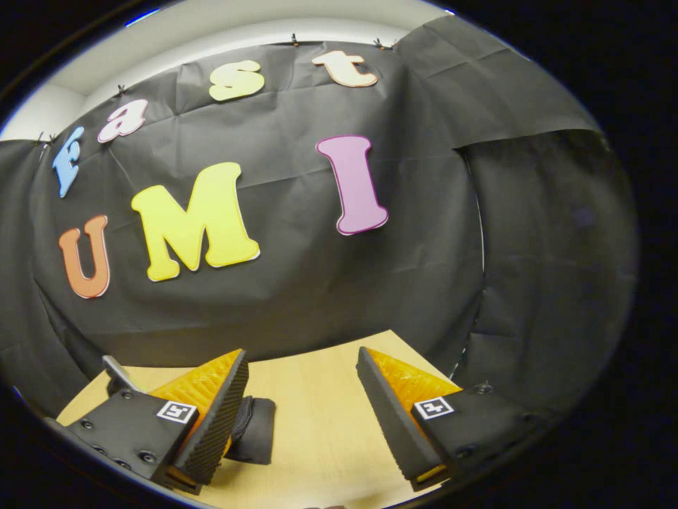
Prompt: Taking depth into account, what's the distance between the point at (451, 159) and the point at (342, 106), in metres? Round it. Number only.
Response: 0.41

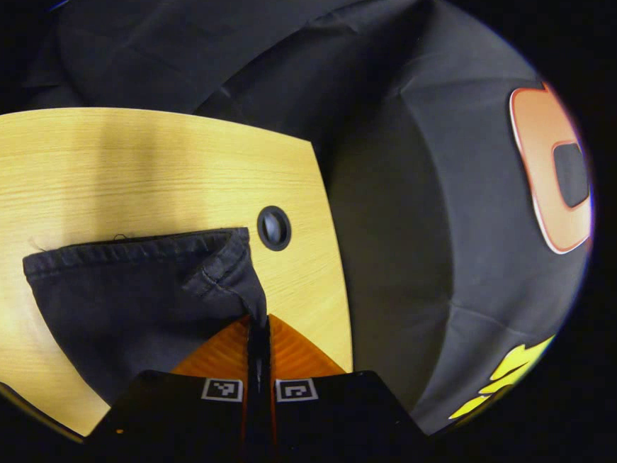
Prompt: Taking depth into account, what's the distance between the point at (368, 282) and the point at (368, 355), in metres? Round it. Number only.
Response: 0.18

